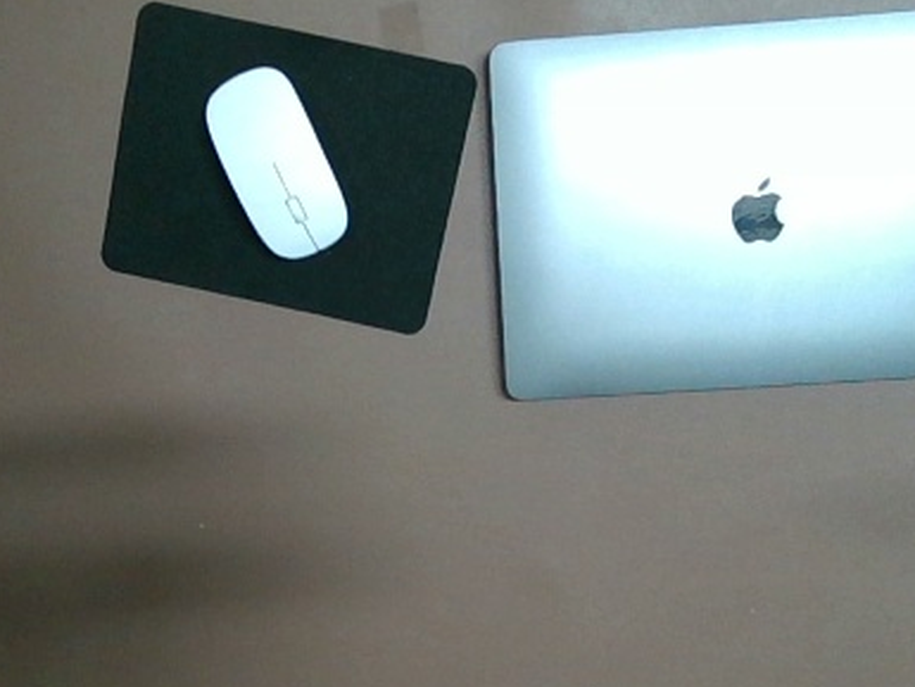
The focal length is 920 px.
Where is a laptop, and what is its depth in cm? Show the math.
Location: (740, 205)
Endpoints: (755, 23), (776, 384)
Size in the image = sqrt((776 - 755)**2 + (384 - 23)**2) = 362 px
Actual size ~ 21.0 cm
Depth = focal length * actual size / size in the image = 920 * 21.0 / 362 = 53.4 cm
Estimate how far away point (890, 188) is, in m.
0.534
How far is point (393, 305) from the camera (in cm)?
56.9
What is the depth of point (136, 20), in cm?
54.6
